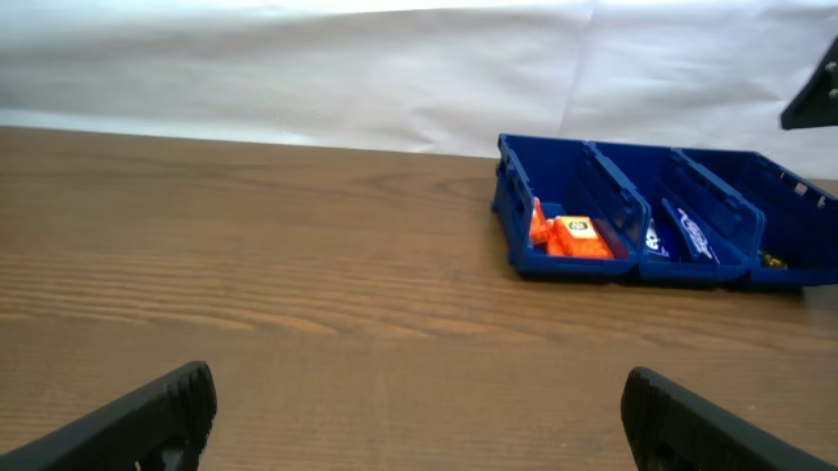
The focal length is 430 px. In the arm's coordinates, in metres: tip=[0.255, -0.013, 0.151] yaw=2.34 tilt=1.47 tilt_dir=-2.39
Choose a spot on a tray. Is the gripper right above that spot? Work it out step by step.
Tray: pixel (575, 267)
Where the gripper would land: below the picture
Gap right in the picture ≈ 0.142 m
Gap up in the picture ≈ 0.243 m
Picture right, in the arm's axes = (cos(yaw), sin(yaw)) = (cos(2.34), sin(2.34)) = (-0.696, 0.718)
Picture up, in the arm's axes = (-sin(yaw), cos(yaw)) = (-0.718, -0.696)
Move = gap right * picture right + gap up * picture up = 0.142 * (-0.696, 0.718) + 0.243 * (-0.718, -0.696) = (-0.273, -0.067) m
Target = tip + move = (0.255, -0.013) + (-0.273, -0.067) = (-0.018, -0.080) m
Length of the move = sqrt((-0.273)^2 + (-0.067)^2) = 0.281 m
Lined up (within 0.02 m)? 0.281 >= 0.02, so no
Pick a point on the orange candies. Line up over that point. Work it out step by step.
Orange candies: pixel (570, 234)
Where the gripper would land: below the picture
Gap right in the picture ≈ 0.143 m
Gap up in the picture ≈ 0.278 m
Picture right, in the arm's axes = (cos(yaw), sin(yaw)) = (cos(2.34), sin(2.34)) = (-0.696, 0.718)
Picture up, in the arm's axes = (-sin(yaw), cos(yaw)) = (-0.718, -0.696)
Move = gap right * picture right + gap up * picture up = 0.143 * (-0.696, 0.718) + 0.278 * (-0.718, -0.696) = (-0.299, -0.091) m
Target = tip + move = (0.255, -0.013) + (-0.299, -0.091) = (-0.044, -0.104) m
Length of the move = sqrt((-0.299)^2 + (-0.091)^2) = 0.313 m
Lined up before the move (within 0.02 m)? 0.313 >= 0.02, so no
